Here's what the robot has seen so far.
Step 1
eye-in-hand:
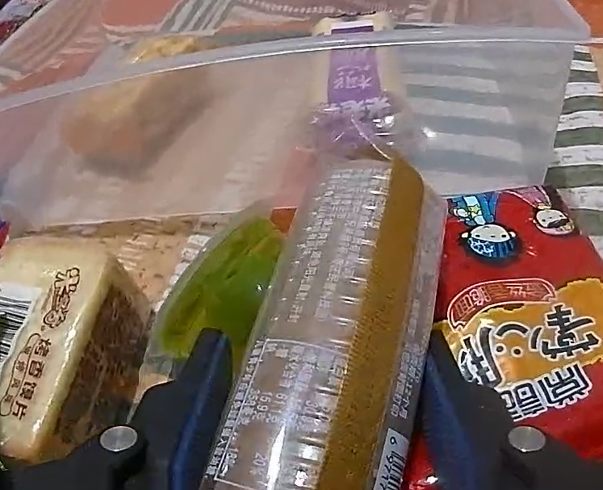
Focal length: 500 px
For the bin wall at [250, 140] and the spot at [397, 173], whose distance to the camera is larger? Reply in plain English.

I think the bin wall at [250, 140].

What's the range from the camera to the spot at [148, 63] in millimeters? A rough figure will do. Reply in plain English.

Around 152 mm.

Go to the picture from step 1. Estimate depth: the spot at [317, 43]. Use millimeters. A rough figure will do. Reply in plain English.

140 mm, roughly.

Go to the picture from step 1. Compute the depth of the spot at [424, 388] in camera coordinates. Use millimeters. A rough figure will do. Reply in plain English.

Roughly 100 mm.

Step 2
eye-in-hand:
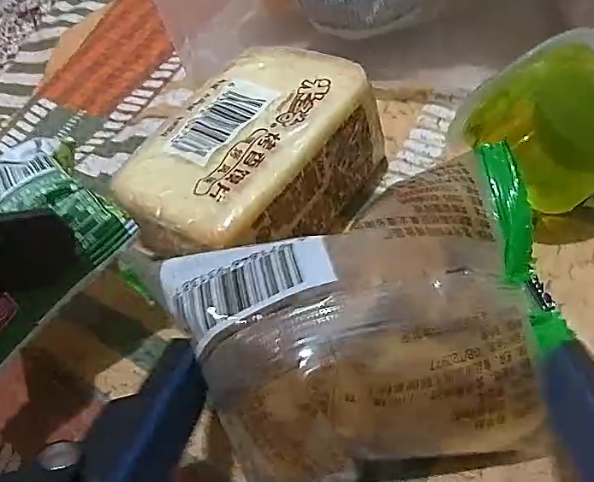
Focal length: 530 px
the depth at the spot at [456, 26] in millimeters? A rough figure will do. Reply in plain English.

Its depth is about 168 mm.

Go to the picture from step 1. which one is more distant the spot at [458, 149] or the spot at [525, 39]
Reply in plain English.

The spot at [458, 149].

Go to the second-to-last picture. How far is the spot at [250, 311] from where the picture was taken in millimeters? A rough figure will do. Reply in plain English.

Around 125 mm.

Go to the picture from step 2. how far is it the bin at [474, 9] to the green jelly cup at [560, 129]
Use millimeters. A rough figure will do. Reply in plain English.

Around 68 mm.

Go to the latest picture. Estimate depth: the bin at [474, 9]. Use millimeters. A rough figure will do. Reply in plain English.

About 160 mm from the camera.

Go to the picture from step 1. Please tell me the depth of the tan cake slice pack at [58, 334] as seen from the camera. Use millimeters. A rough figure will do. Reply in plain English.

Its depth is about 132 mm.

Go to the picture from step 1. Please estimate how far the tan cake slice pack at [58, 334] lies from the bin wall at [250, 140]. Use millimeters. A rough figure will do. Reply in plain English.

roughly 91 mm

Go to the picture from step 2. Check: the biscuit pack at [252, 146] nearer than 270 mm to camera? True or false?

true

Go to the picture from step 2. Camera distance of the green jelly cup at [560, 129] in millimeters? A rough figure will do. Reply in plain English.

Depth: 116 mm.

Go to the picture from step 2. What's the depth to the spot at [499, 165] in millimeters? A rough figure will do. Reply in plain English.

Its depth is about 112 mm.

